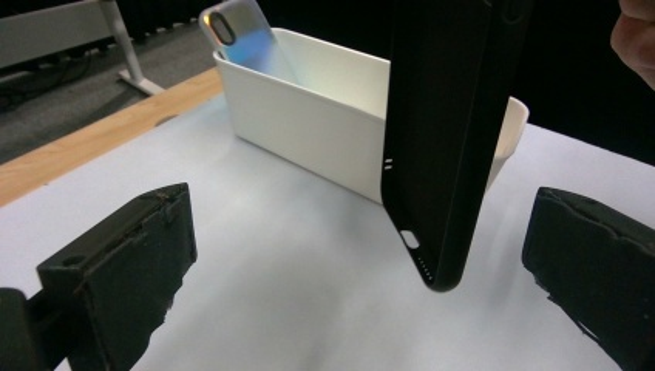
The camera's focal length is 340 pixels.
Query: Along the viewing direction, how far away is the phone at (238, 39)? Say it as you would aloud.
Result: thirty-three centimetres
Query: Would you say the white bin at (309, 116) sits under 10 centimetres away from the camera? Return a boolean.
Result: false
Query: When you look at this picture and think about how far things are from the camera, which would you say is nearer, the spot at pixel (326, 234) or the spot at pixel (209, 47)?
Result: the spot at pixel (326, 234)
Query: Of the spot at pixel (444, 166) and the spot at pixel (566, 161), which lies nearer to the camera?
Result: the spot at pixel (444, 166)
